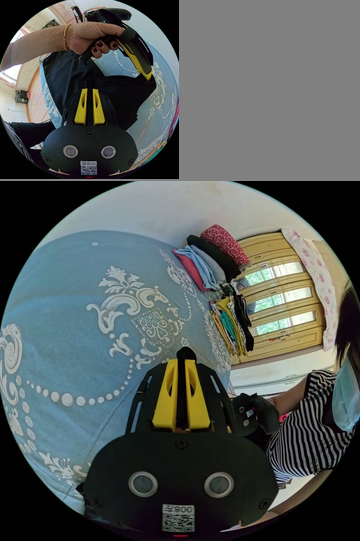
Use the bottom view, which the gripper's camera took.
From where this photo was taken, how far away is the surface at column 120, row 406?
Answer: 17cm
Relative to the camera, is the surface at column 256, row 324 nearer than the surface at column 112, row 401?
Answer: no
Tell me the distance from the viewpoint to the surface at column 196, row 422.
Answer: 6cm
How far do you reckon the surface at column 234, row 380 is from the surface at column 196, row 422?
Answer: 268cm
